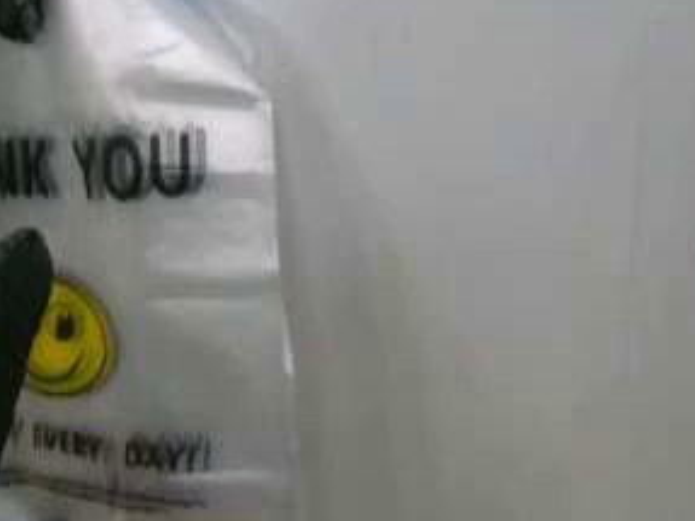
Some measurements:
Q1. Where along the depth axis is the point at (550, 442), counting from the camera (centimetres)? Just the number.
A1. 55.3

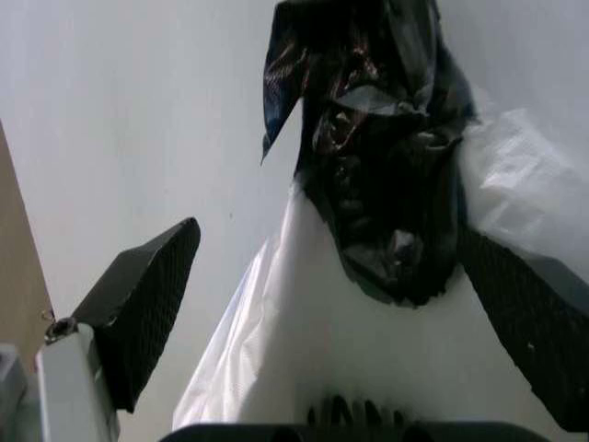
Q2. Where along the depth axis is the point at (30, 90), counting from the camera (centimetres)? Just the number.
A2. 47.2

